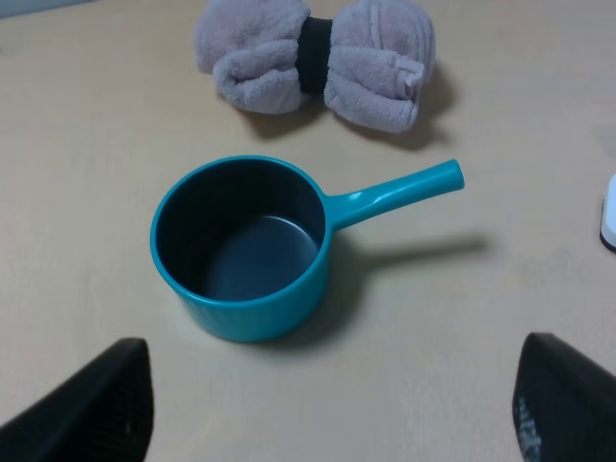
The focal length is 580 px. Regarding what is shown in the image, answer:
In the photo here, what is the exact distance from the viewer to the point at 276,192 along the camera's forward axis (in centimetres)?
38.9

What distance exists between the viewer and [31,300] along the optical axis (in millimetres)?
393

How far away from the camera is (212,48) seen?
1.443 ft

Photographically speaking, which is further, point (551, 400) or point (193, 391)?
point (193, 391)

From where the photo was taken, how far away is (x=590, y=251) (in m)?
0.396

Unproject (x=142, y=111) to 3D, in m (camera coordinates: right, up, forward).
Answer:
(-0.139, 0.097, 0.502)

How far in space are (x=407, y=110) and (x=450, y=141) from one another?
66mm

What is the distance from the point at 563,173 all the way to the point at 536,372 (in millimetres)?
379

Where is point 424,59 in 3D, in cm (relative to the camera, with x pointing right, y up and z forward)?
(8.5, 11.9, 42.1)

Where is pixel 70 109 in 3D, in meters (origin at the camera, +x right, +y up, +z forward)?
(-0.201, 0.099, 0.504)

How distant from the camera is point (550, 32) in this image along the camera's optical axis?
55.0cm

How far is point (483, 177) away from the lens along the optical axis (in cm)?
44.6

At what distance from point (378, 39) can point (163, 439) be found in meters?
0.294

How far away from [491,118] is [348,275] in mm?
195

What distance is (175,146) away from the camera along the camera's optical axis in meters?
0.474

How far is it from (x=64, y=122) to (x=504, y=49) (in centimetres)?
39.4

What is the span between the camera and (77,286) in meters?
0.400

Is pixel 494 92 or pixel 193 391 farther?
pixel 494 92

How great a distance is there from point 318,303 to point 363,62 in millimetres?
175

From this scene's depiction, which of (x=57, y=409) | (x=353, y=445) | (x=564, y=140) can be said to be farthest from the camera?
(x=564, y=140)

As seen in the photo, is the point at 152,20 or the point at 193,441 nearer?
the point at 193,441

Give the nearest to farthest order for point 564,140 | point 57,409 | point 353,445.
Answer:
point 57,409, point 353,445, point 564,140

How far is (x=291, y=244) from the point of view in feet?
1.301
